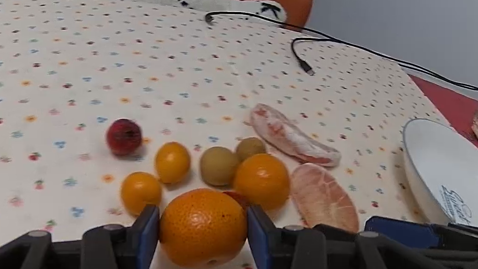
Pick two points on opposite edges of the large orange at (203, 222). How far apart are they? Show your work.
Actual size ~ 3.4 cm
Opposite edges: (203, 188), (203, 267)
Size in pixels = 267 - 188 = 79 px
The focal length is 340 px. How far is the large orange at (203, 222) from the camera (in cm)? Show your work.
Distance = focal length * actual size / size in pixels = 340 * 3.4 / 79 = 14.6 cm
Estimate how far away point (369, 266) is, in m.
0.077
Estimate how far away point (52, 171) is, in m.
0.201
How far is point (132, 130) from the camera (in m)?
0.224
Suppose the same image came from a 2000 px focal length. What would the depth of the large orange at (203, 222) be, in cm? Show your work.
Distance = focal length * actual size / size in pixels = 2000 * 3.4 / 79 = 86.1 cm
